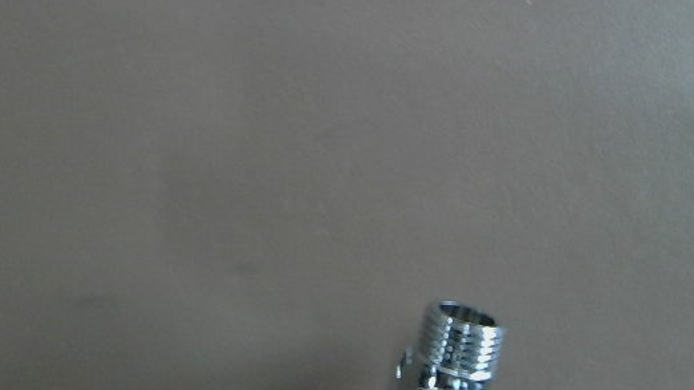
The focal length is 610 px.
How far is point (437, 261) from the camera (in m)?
0.188
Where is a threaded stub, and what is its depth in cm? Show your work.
Pixel: (458, 337)
Edges: (422, 327), (499, 353)
Apparent size = sqrt((499 - 422)^2 + (353 - 327)^2) = 81 px
Actual size: about 1.9 cm
Distance = focal length * actual size / apparent size = 610 * 1.9 / 81 = 14.3 cm
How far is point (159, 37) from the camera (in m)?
0.187
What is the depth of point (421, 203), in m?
0.188
